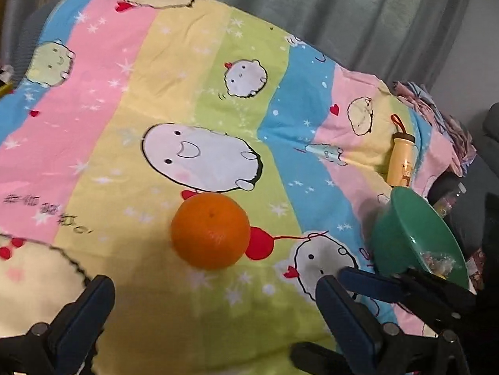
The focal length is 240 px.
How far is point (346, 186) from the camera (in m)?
0.389
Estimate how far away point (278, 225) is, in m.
0.266
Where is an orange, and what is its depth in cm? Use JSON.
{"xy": [209, 225], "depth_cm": 17.9}
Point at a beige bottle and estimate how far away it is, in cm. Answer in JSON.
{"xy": [401, 159], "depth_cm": 45.5}
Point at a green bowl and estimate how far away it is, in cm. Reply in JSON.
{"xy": [397, 232], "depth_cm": 23.0}
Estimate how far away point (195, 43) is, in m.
0.326
